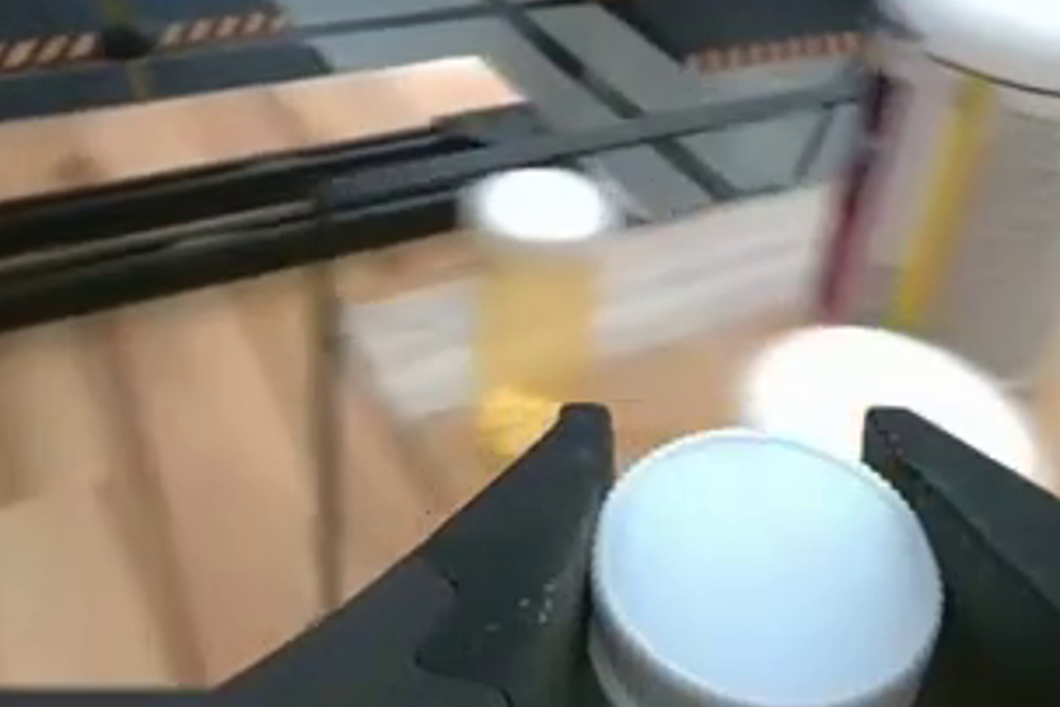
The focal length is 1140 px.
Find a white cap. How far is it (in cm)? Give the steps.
Position in the image: (767, 582)
Opposite edges: (596, 600), (939, 600)
Size in the image = 939 - 596 = 343 px
True size ≈ 2.6 cm
Distance from the camera = focal length × true size / size in the image = 1140 × 2.6 / 343 = 8.6 cm
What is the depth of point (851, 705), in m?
0.08
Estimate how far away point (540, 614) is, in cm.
6.7
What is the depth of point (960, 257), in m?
0.26
